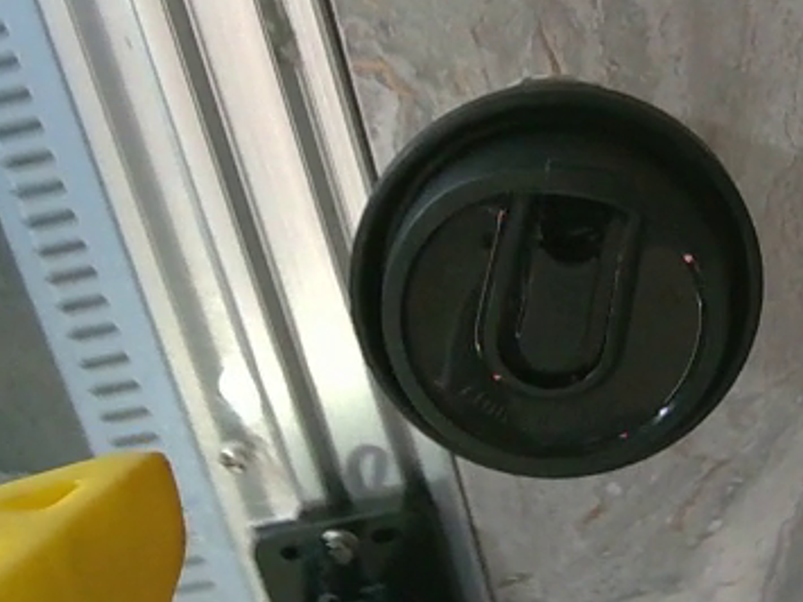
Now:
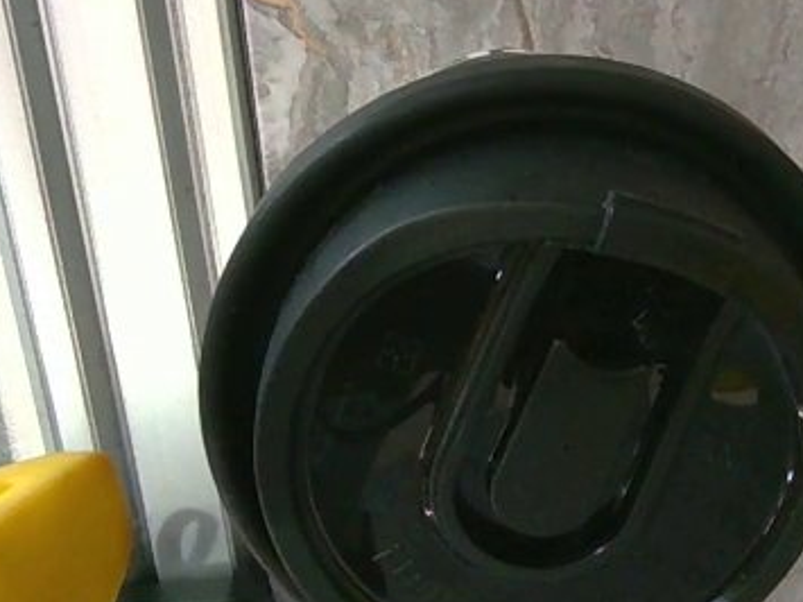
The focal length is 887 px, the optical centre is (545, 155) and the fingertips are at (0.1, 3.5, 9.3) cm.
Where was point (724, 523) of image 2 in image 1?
[667, 353]
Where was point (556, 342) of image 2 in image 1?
[537, 250]
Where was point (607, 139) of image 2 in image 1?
[555, 131]
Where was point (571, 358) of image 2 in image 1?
[548, 259]
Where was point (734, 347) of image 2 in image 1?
[642, 241]
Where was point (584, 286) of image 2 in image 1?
[551, 215]
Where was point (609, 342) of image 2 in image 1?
[573, 247]
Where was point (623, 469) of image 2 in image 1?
[595, 322]
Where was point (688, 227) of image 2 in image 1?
[595, 174]
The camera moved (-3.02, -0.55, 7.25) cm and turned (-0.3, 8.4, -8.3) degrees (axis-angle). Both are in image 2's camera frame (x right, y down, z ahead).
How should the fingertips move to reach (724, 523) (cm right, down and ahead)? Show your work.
Same point in image 1: (667, 353)
Lens distortion: small
Corrected for the turn = (667, 353) rotated by (0.3, -8.4, 8.3) degrees = (507, 353)
Disparity in x = 507 - 724 = -217 px
Pixels from centre = 507 - 545 = -38 px
Depth = (focal length · move right - pixels from centre · move ahead) / disparity = (887 · (-3.02) - (-38) · 7.25) / (-217) = (-2678.74 - (-275.5)) / (-217) = -2403.24 / (-217) = 11.1 cm
Right of the camera = (x - centre x) · depth / focal length = (724 - 545) · 11.1 / 887 = 2.2 cm
Down from the camera = (y - centre y) · depth / focal length = (523 - 155) · 11.1 / 887 = 4.6 cm
From the fingertips = (right, down, depth) - fingertips = (2.2, 4.6, 11.1) - (0.1, 3.5, 9.3) = (2.1, 1.1, 1.8) cm
Would closing now pinch that exact spot? no
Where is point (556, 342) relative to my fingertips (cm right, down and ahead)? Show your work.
Same point in image 1: (537, 250)
Lens distortion: small
Corrected for the turn = (537, 250) rotated by (0.3, -8.4, 8.3) degrees = (393, 235)
Disparity in x = 393 - 556 = -163 px
Pixels from centre = 393 - 545 = -152 px
Depth = (focal length · move right - pixels from centre · move ahead) / disparity = (887 · (-3.02) - (-152) · 7.25) / (-163) = (-2678.74 - (-1102)) / (-163) = -1576.74 / (-163) = 9.7 cm
Right of the camera = (x - centre x) · depth / focal length = (556 - 545) · 9.7 / 887 = 0.1 cm
Down from the camera = (y - centre y) · depth / focal length = (342 - 155) · 9.7 / 887 = 2.0 cm
From the fingertips = (right, down, depth) - fingertips = (0.1, 2.0, 9.7) - (0.1, 3.5, 9.3) = (0.0, -1.5, 0.4) cm
Would closing now pinch that exact spot? maybe
